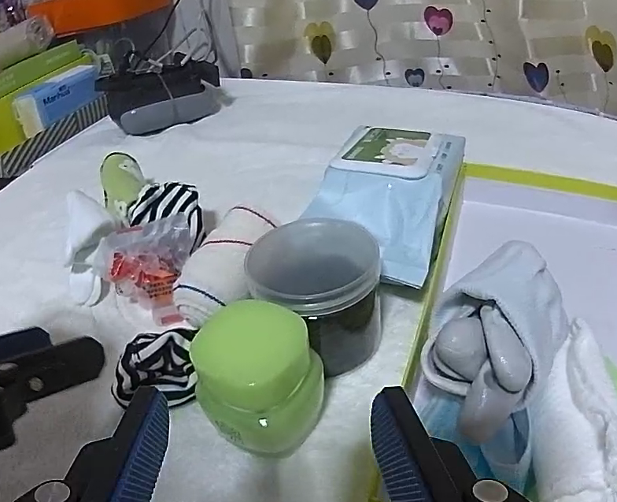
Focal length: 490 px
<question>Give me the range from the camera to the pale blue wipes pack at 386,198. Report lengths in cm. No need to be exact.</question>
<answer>28 cm</answer>
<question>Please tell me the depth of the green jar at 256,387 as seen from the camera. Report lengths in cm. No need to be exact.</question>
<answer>19 cm</answer>
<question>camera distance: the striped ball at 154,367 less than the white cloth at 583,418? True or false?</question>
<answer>False</answer>
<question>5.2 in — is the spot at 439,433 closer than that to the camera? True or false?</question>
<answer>False</answer>
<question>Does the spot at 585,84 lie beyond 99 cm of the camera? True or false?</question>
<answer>False</answer>
